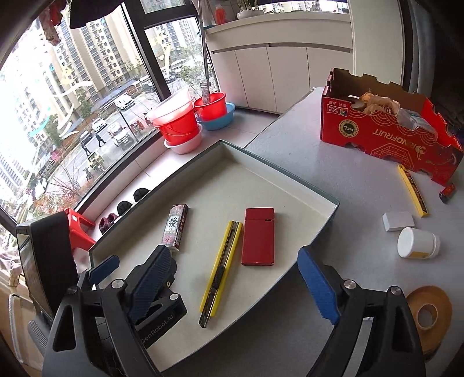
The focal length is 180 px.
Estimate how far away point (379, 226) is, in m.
0.168
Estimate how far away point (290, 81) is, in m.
0.978
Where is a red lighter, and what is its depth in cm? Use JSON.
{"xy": [258, 233], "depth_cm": 19.1}
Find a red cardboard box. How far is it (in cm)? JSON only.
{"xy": [377, 134], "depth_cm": 20.0}
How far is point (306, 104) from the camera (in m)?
0.378
